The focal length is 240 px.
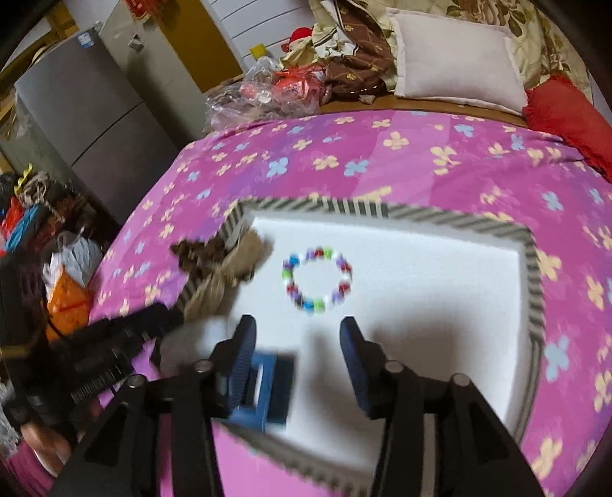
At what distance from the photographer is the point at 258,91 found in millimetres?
643

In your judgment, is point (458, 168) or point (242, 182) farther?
point (242, 182)

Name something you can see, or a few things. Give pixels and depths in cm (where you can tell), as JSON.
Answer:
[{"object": "fridge", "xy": [88, 126]}, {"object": "colourful bead bracelet", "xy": [318, 281]}, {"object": "leopard-print bow", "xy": [214, 260], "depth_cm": 23.4}, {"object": "small blue box", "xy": [264, 386], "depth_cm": 15.4}]

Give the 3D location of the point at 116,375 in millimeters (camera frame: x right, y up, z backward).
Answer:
(-104, -66, -94)

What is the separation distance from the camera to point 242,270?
0.244 m

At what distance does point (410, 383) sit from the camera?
65 mm

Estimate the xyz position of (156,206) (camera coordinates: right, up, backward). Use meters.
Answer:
(-0.361, 0.144, -0.521)

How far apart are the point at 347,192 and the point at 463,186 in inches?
5.80

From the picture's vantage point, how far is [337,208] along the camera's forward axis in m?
0.230

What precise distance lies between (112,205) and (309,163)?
1113mm

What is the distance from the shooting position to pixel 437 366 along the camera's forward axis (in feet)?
0.459

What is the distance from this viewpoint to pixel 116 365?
9.7 cm

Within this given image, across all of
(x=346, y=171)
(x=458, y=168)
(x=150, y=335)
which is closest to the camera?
(x=150, y=335)

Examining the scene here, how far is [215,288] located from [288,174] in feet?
0.739

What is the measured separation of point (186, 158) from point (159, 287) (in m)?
0.446

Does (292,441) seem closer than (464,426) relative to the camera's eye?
No

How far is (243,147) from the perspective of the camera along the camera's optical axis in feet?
1.671

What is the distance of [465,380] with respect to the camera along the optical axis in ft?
0.199
